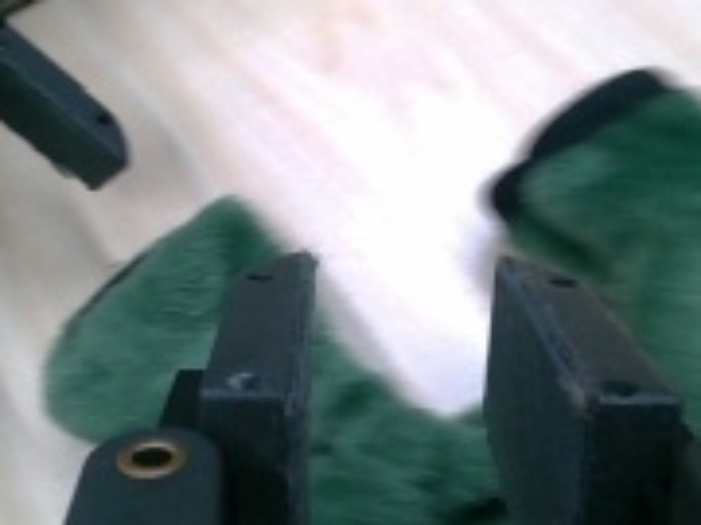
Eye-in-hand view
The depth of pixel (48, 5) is 280 millimetres.
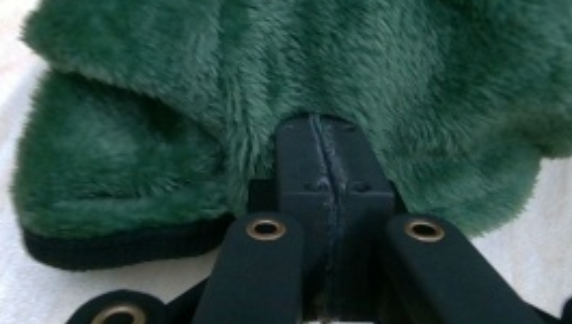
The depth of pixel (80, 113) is 93 millimetres.
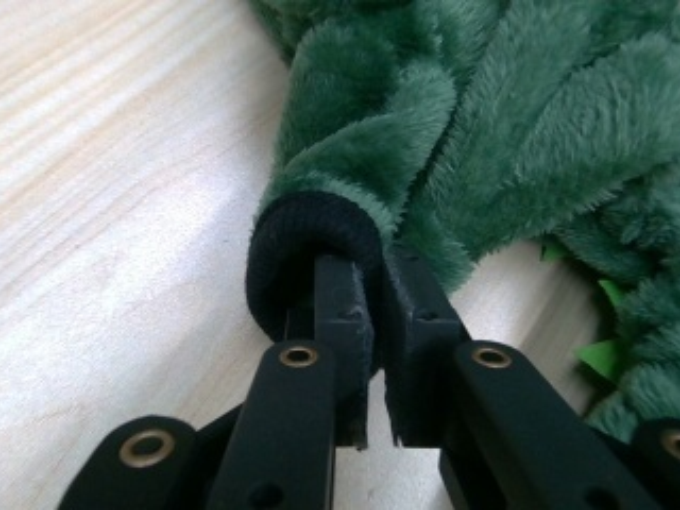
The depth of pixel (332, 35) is 95 millimetres.
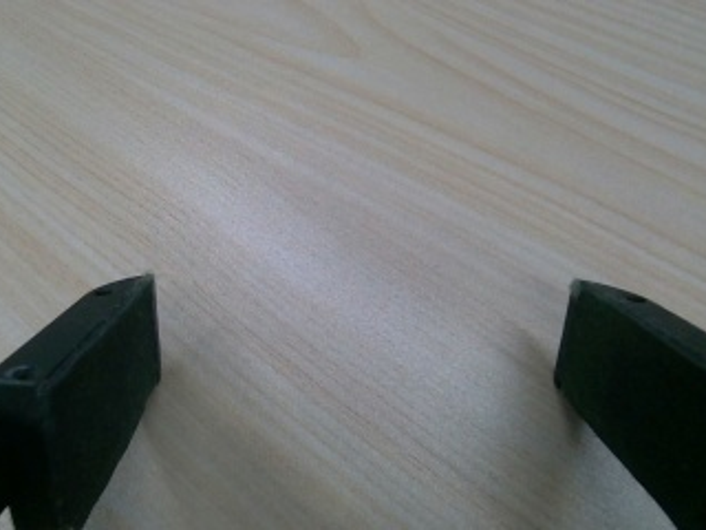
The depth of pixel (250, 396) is 98 millimetres.
